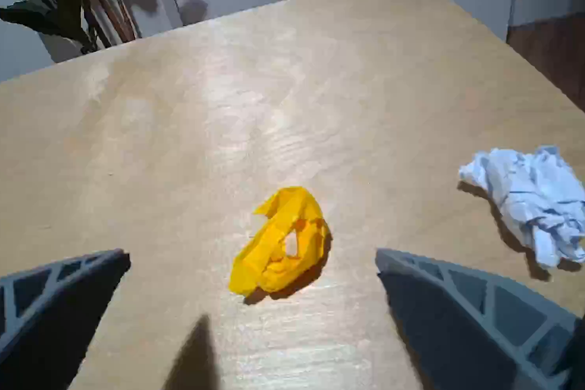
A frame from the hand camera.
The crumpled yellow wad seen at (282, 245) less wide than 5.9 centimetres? Yes.
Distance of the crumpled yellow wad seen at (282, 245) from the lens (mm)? 149 millimetres.
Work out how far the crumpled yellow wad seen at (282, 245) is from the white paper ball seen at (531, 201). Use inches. 3.7 inches.
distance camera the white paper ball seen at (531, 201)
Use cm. 12.9 centimetres.
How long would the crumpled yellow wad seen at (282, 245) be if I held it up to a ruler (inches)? 1.8 inches.
